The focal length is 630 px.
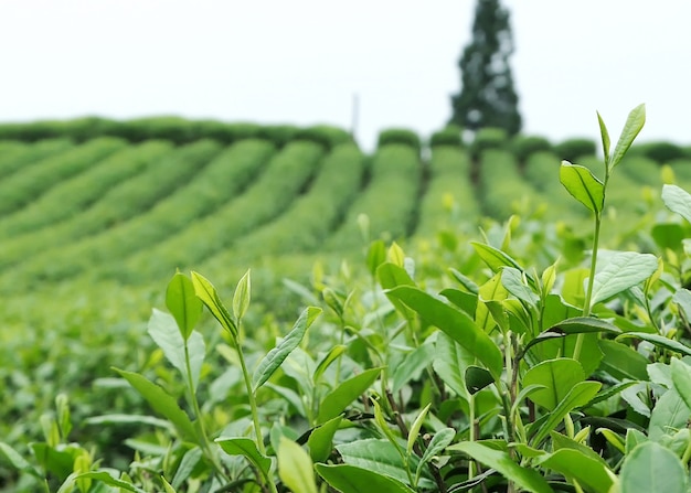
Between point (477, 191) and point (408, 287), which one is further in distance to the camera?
point (477, 191)

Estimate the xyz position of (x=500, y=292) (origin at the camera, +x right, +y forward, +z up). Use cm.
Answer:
(13, 51, -4)

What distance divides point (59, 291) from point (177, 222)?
6835 mm

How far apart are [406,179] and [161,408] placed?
1498cm

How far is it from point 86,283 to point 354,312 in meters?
6.10

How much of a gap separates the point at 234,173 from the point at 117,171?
8.59ft

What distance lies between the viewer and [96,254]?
9.98 m

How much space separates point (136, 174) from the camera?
14.5 metres

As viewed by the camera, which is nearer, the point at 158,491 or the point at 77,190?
the point at 158,491

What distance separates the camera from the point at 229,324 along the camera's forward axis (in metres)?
0.45

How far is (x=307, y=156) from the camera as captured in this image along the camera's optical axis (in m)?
15.9

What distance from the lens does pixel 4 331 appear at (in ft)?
8.54

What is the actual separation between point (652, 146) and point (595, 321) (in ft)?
61.1

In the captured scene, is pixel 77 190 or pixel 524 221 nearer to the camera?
pixel 524 221

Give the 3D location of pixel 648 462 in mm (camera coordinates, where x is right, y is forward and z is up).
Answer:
(141, 291, -101)

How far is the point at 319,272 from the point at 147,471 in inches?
13.3

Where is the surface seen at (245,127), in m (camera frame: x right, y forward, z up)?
(-2.72, 17.05, 3.25)

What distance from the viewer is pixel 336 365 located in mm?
677

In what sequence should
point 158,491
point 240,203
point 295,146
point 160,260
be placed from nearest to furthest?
point 158,491 < point 160,260 < point 240,203 < point 295,146

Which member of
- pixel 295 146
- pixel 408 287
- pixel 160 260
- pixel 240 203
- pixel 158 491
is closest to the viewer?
pixel 408 287

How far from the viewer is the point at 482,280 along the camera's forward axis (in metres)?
0.90

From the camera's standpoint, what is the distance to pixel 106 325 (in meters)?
2.52

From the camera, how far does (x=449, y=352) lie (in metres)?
0.50
